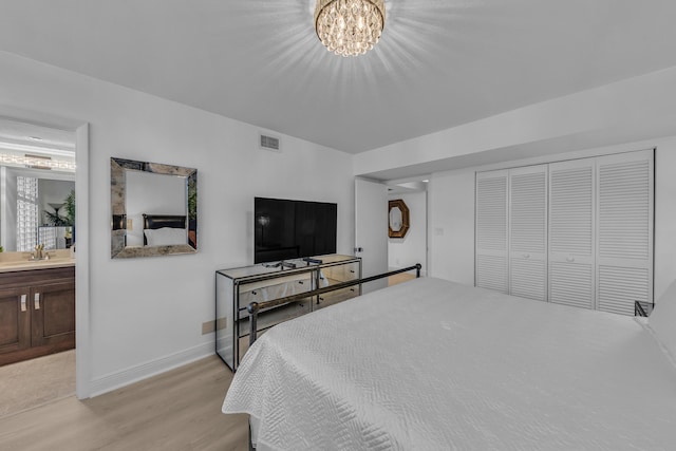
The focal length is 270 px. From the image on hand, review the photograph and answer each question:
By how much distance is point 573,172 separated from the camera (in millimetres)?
2807

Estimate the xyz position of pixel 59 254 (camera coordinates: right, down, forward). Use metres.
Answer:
(-3.25, 0.33, 3.10)

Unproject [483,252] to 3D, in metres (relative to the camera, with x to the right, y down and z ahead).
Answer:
(1.88, 0.36, 3.45)

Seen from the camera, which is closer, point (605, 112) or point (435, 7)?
point (435, 7)

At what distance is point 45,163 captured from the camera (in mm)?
3244

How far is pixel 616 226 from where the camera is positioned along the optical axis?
8.48 ft

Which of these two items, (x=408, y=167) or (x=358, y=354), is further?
(x=408, y=167)

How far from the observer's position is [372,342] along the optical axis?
1.36 meters

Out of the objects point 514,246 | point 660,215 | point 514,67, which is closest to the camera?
point 514,67

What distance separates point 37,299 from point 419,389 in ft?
11.3

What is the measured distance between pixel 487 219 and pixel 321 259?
7.19 ft

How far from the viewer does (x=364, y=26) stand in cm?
123

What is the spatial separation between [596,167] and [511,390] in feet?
9.33

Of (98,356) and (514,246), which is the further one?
(514,246)

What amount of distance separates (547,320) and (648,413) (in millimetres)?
860

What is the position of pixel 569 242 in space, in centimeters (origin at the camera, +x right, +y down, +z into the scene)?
(247, 18, 284)

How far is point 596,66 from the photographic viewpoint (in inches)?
71.4

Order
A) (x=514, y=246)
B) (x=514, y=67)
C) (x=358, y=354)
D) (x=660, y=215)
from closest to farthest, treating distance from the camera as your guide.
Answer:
1. (x=358, y=354)
2. (x=514, y=67)
3. (x=660, y=215)
4. (x=514, y=246)

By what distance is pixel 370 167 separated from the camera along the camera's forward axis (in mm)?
3898

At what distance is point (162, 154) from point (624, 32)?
3309 millimetres

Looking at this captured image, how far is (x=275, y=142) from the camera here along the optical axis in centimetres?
311

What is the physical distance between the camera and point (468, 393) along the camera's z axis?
964 millimetres

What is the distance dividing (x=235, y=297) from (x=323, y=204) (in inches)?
64.7
